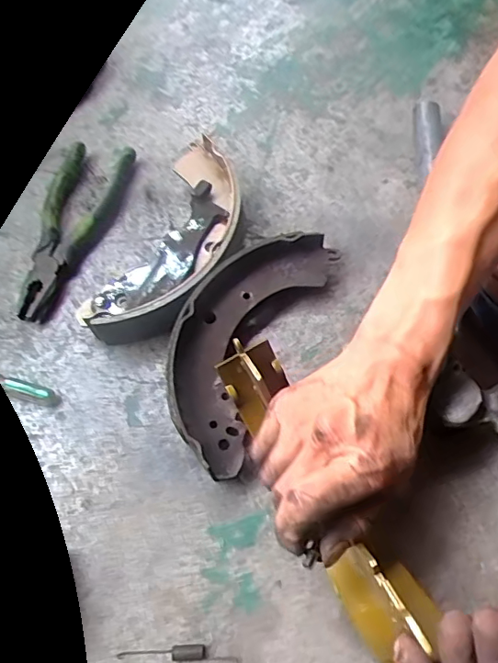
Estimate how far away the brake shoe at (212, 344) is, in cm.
41.9
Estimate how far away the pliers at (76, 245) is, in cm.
49.0
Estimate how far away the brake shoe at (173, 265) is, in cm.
46.1
